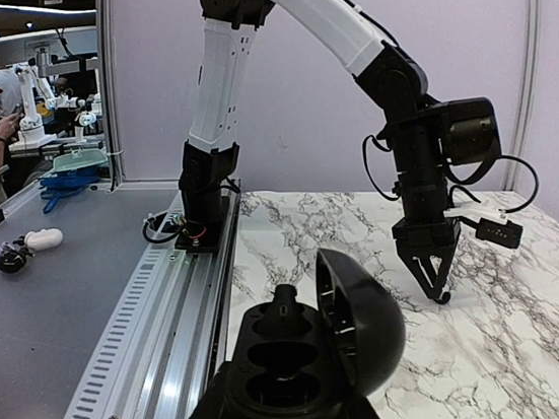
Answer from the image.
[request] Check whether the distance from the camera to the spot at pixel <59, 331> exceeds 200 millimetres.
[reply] yep
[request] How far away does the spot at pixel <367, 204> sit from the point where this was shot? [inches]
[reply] about 27.5 inches
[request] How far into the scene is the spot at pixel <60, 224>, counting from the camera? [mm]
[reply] about 581 millimetres
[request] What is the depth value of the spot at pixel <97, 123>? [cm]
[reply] about 108.9 centimetres
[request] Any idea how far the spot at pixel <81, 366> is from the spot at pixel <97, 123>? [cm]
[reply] about 100.9 centimetres
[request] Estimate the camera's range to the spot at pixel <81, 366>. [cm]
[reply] about 30.3 centimetres
